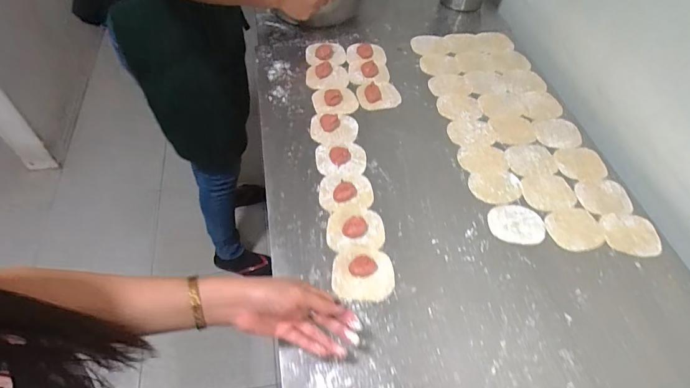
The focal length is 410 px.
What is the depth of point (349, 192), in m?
0.650
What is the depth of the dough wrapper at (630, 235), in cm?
63.9
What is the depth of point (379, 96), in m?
0.800
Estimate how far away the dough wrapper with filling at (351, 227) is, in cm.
61.1
